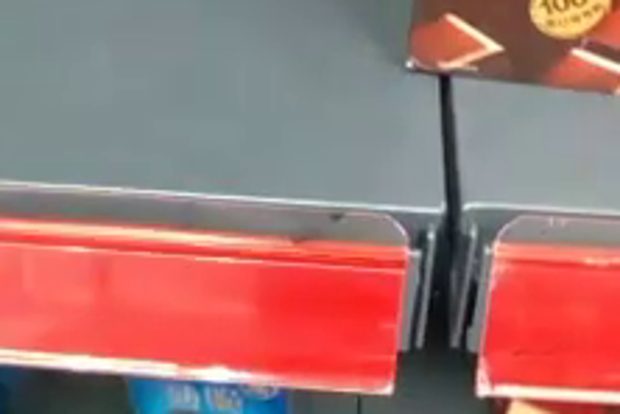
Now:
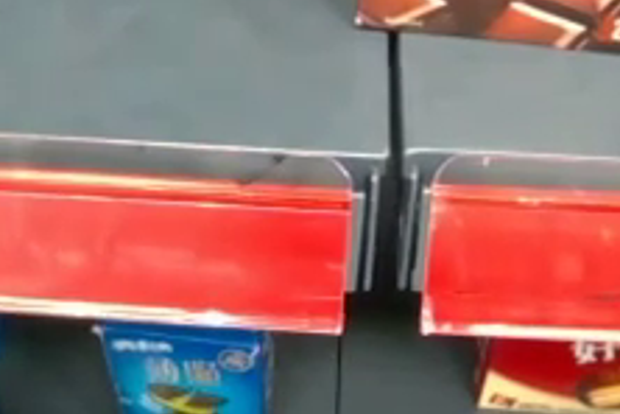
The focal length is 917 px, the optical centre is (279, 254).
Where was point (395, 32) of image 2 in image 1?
[447, 76]
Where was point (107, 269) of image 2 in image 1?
[153, 326]
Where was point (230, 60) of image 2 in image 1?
[276, 105]
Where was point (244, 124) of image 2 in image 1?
[294, 176]
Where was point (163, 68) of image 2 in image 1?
[207, 114]
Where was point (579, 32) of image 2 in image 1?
out of view
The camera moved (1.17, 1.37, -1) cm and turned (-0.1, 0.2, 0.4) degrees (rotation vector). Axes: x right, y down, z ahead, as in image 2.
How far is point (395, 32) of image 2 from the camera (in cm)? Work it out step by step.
Same point in image 1: (447, 76)
Lens distortion: small
Without the rotation = (447, 76) rotated by (0.1, -0.2, -0.4) degrees = (442, 73)
Parallax in x = 442 - 395 = 47 px
Pixels from centre = 442 - 279 = 163 px
Depth = (focal length * move right - pixels from centre * move ahead) / parallax = (917 * 1.17 - 163 * (-1)) / 47 = (1072.89 - (-163)) / 47 = 1235.89 / 47 = 26.3 cm
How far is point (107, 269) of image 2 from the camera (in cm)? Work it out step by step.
Same point in image 1: (153, 326)
Lens distortion: small
Without the rotation = (153, 326) rotated by (0.1, -0.2, -0.4) degrees = (150, 325)
Parallax in y = 325 - 269 = 56 px
Pixels from centre = 325 - 254 = 71 px
Depth = (focal length * move down - pixels from centre * move ahead) / parallax = (917 * 1.37 - 71 * (-1)) / 56 = (1256.29 - (-71)) / 56 = 1327.29 / 56 = 23.7 cm
